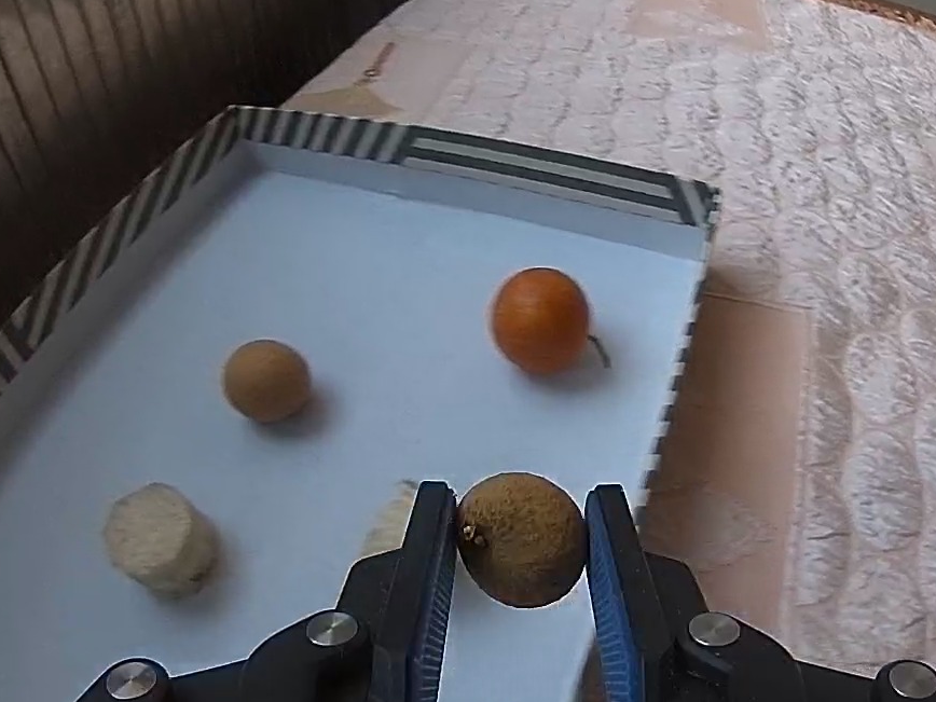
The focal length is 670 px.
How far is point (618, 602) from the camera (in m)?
0.088
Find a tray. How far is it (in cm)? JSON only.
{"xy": [366, 245], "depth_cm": 26.2}
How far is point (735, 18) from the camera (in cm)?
43.1
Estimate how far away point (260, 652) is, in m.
0.074
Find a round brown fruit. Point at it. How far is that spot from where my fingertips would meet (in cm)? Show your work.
Where the fingertips would meet: at (514, 522), depth ≈ 13.1 cm
Round brown fruit: at (264, 376), depth ≈ 19.1 cm
Ahead = object depth - fingertip depth = 19.1 - 13.1 = 6.0 cm
Right of the fingertips ≈ -7.6 cm
Down from the fingertips ≈ -2.6 cm
Distance = √(ahead² + right² + down²) = √(6.0² + (-7.6)² + (-2.6)²) = 10.0 cm
